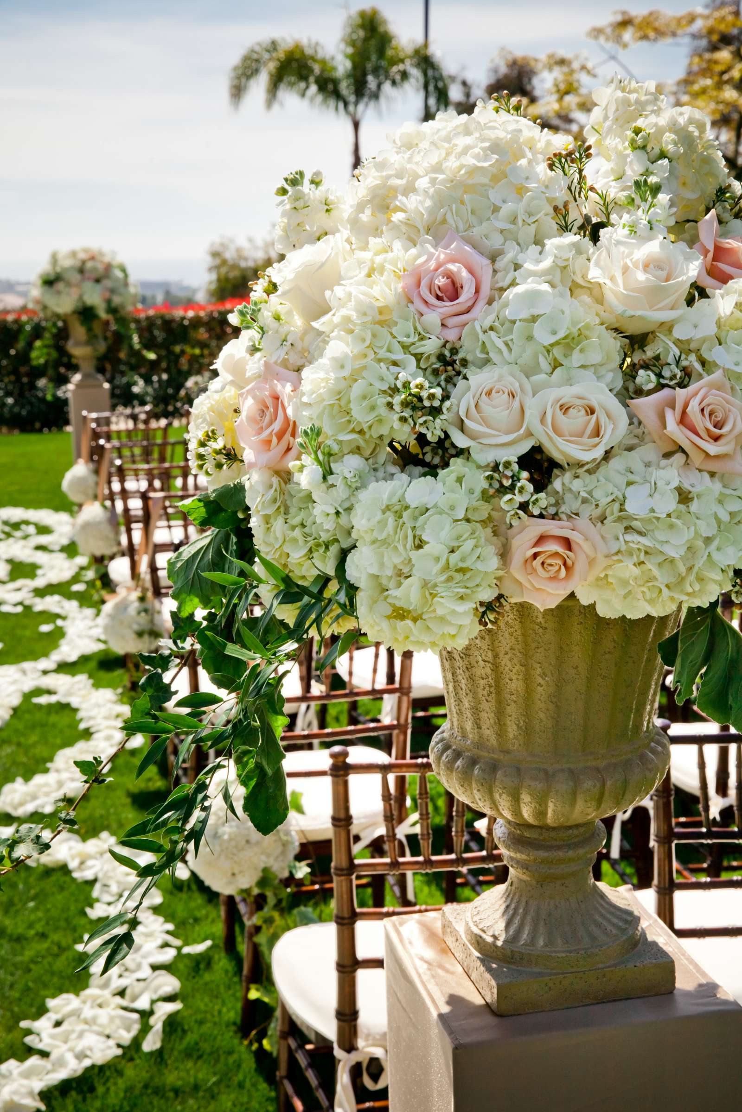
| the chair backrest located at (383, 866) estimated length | 41 cm |
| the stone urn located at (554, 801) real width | 22 cm |
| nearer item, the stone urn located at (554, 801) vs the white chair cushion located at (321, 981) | the stone urn |
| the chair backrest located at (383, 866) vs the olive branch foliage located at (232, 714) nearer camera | the olive branch foliage |
